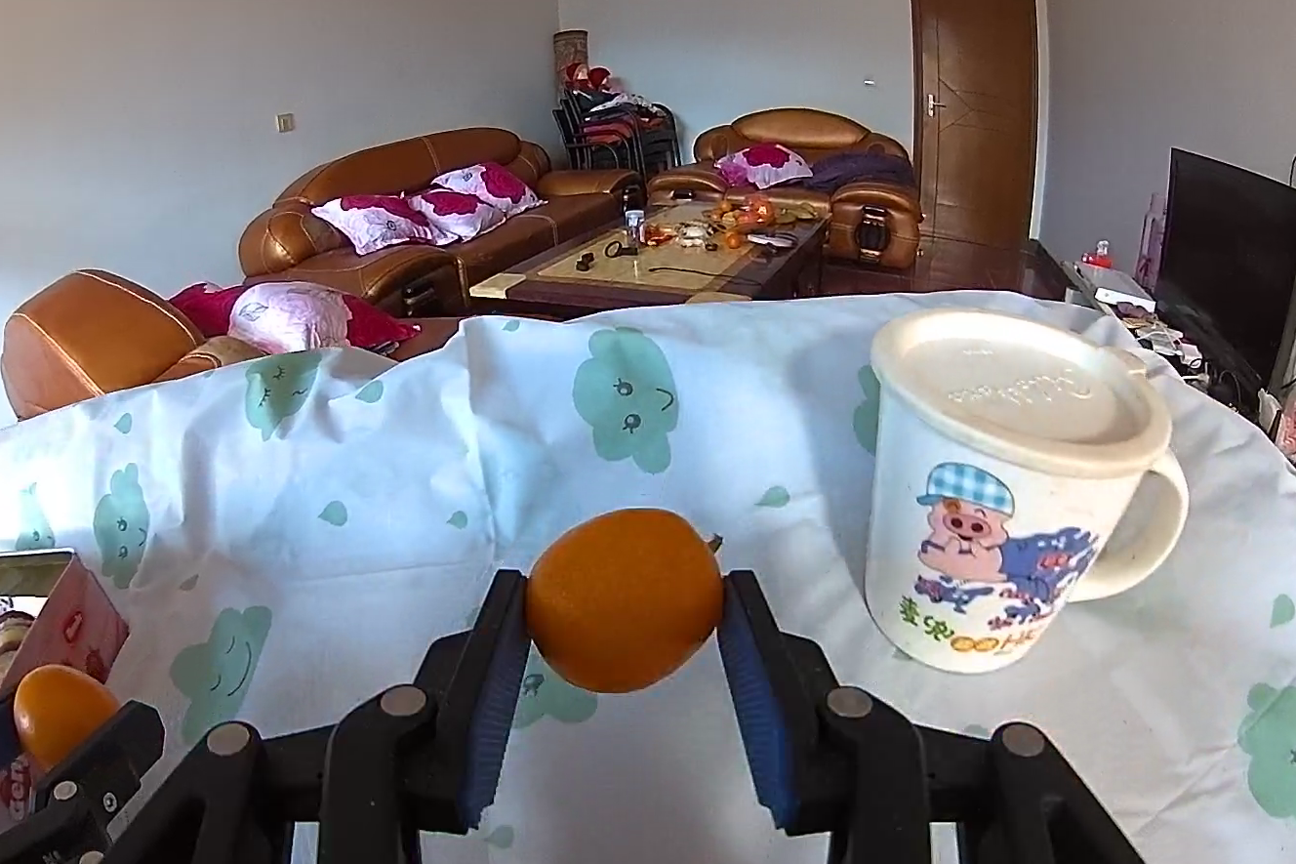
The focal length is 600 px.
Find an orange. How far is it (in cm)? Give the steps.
Location: (626, 590)
Edge pixels: (539, 648), (710, 549)
Size in the image = √((710 - 539)² + (648 - 549)²) = 198 px
Real size ≈ 3.8 cm
Depth = focal length × real size / size in the image = 600 × 3.8 / 198 = 11.5 cm
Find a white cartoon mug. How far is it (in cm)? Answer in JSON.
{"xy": [1022, 435], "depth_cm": 11.9}
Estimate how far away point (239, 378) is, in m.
0.259
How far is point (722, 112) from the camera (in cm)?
375.5
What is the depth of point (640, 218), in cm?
182.9
